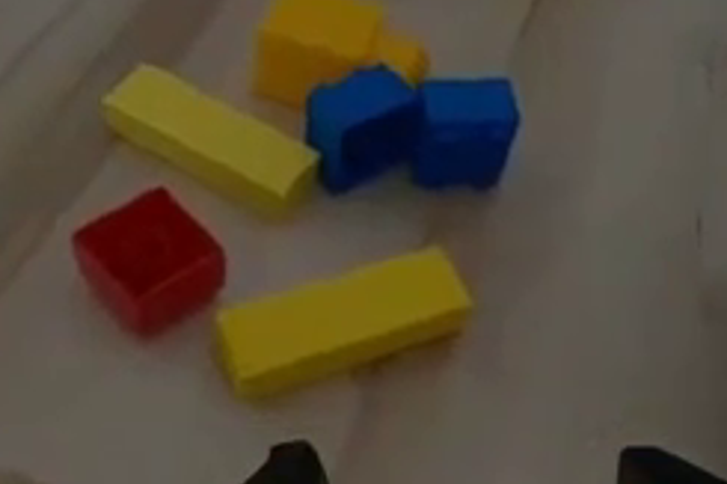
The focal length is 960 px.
The square blue block near [470, 108] doesn't move. Which direction in the frame, up or down, does the red block near [146, 256] have to travel to reach it?
=> up
Does the width of the red block near [146, 256] exceed 0.02 m? Yes or no?
=> yes
Is the square blue block near [470, 108] too wide to grasp if the fingers open to 0.01 m? Yes or no?
=> yes
From the camera's view, to reach the red block near [146, 256], which way must the square blue block near [470, 108] travel horizontally?
=> left
